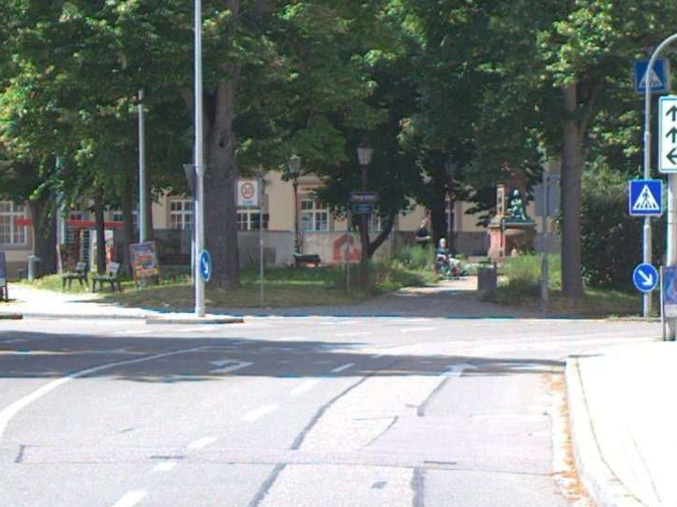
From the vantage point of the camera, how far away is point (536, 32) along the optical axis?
74.9m

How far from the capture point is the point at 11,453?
24.6 metres

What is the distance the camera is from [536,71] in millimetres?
75484

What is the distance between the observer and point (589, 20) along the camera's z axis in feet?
254

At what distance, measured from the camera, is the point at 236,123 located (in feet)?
247

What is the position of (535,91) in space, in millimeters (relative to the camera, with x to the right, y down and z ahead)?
(4618, -3792, 75422)

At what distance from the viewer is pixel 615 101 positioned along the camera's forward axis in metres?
78.6

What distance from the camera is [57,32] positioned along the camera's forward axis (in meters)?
72.7

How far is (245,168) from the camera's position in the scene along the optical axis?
75306 millimetres

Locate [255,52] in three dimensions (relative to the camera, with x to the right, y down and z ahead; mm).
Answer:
(-1907, -4608, 73376)

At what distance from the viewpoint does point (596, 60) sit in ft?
242
